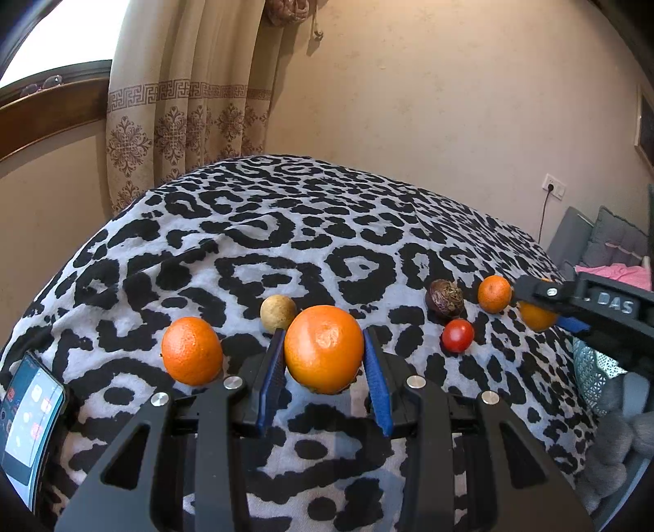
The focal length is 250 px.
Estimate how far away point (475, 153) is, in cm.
94.0
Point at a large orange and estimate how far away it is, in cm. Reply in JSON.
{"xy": [323, 349], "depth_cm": 9.9}
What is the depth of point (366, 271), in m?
0.237
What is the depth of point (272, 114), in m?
1.058
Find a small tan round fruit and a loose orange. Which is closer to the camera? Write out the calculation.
Small tan round fruit: pixel (278, 313), depth ≈ 15.7 cm
Loose orange: pixel (191, 351), depth ≈ 11.1 cm
Comparison: 11.1 < 15.7
Answer: loose orange
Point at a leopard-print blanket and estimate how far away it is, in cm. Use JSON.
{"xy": [286, 229], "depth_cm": 25.9}
